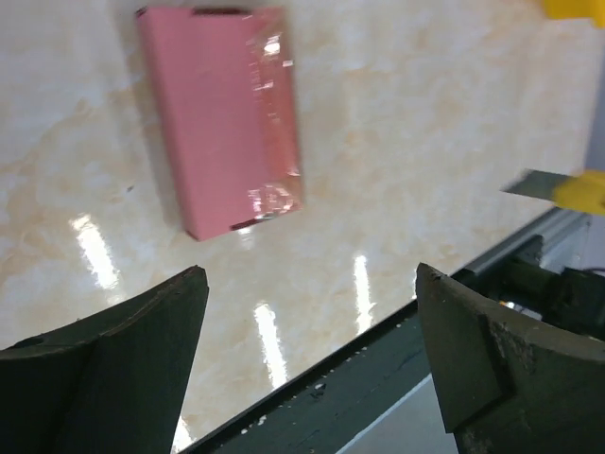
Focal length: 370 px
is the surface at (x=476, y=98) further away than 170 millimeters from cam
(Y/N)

Y.

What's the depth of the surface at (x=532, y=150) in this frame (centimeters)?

It's 50.6 centimeters away.

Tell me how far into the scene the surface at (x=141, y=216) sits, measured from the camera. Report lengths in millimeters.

229 millimeters.

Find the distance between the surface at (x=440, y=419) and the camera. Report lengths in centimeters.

56.3 centimeters or so.

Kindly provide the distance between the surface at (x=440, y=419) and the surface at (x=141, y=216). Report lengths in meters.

Roughly 0.547 meters.

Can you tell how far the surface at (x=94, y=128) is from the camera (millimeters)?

201 millimeters.

